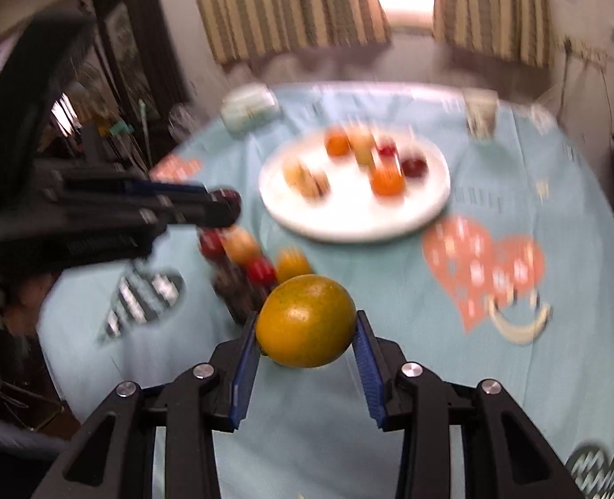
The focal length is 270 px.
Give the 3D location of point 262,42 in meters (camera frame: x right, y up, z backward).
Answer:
(-0.209, 0.954, -0.986)

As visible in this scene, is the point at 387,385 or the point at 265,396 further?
the point at 265,396

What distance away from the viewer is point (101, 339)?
0.279 m

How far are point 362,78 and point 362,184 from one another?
94.1 cm

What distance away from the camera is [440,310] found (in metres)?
0.230

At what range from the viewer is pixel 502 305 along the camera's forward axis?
0.214 meters

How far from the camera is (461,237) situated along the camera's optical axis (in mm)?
275

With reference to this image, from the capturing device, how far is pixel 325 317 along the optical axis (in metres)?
0.095

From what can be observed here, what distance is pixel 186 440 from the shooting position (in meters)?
0.045

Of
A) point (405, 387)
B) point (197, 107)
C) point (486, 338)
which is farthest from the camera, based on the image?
point (197, 107)

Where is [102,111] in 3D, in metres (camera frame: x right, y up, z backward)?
(-1.705, 1.150, -1.578)

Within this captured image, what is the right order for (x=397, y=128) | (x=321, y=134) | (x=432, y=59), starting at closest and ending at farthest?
(x=321, y=134)
(x=397, y=128)
(x=432, y=59)

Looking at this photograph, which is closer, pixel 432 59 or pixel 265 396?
pixel 265 396

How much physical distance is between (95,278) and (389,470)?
1.605 ft

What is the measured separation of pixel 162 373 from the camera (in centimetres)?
23.8

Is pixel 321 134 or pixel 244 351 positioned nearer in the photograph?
pixel 244 351

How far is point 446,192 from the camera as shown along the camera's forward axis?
11.14 inches

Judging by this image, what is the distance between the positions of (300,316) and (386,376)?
37 mm

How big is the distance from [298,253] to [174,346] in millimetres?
169

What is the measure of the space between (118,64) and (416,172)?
1.987 meters

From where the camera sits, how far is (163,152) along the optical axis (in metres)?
1.571

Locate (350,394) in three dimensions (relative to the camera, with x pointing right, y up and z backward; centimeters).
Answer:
(3.6, -12.0, -20.2)

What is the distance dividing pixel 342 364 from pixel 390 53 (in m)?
1.149
